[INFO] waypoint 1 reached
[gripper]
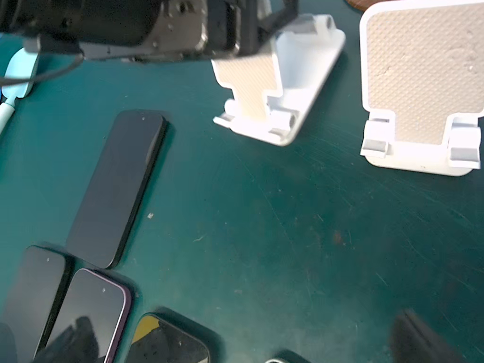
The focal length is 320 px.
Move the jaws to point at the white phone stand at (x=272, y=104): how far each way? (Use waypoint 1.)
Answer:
Right 3.1 cm; up 0.5 cm
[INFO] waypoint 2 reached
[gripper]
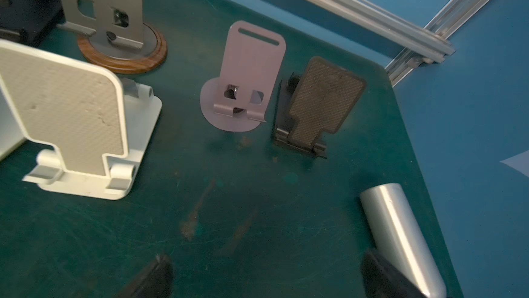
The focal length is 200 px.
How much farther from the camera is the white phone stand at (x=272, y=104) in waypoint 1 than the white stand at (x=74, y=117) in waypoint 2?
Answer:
11.4 cm
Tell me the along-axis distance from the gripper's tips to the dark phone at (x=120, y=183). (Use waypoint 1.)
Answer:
About 21.1 cm
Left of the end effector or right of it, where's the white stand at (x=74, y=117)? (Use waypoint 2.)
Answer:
Left
